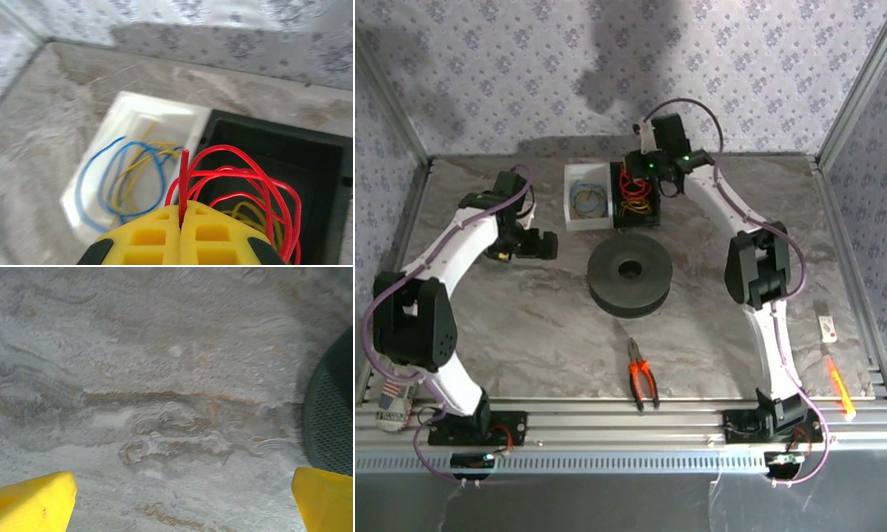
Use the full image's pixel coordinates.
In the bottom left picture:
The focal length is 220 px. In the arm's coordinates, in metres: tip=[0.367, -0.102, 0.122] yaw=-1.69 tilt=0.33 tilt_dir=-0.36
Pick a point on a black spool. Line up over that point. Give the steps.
Black spool: at (331, 416)
Where the gripper would land: (172, 423)
Error right in the picture ≈ 0.155 m
Error up in the picture ≈ 0.004 m
Picture right, in the arm's axes = (cos(yaw), sin(yaw)) = (cos(-1.69), sin(-1.69)) = (-0.119, -0.993)
Picture up, in the arm's axes = (-sin(yaw), cos(yaw)) = (0.993, -0.119)
Move = error right × picture right + error up × picture up = 0.155 × (-0.119, -0.993) + 0.004 × (0.993, -0.119) = (-0.014, -0.154) m
Goal = tip + move = (0.367, -0.102) + (-0.014, -0.154) = (0.353, -0.256) m
Length of the move = √((-0.014)² + (-0.154)²) = 0.155 m
Lined up before the move (within 0.02 m)? 0.155 ≥ 0.02, so no
